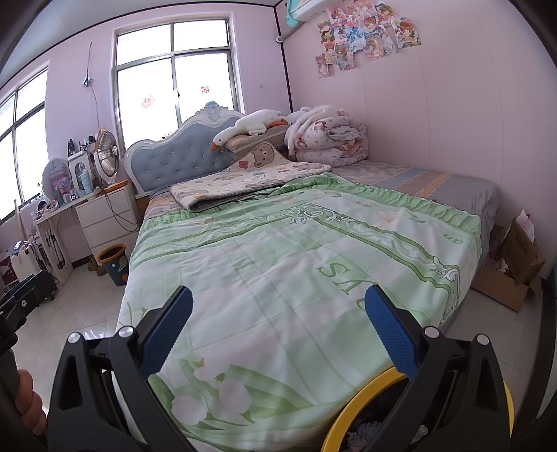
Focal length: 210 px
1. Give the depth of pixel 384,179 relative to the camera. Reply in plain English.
Depth: 113 centimetres.
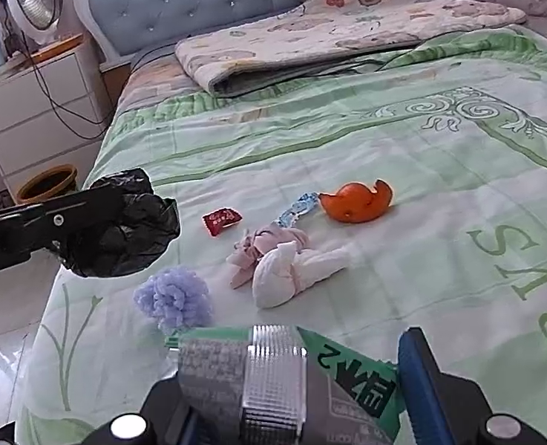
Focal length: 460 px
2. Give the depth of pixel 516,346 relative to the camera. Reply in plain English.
Depth: 29 centimetres.
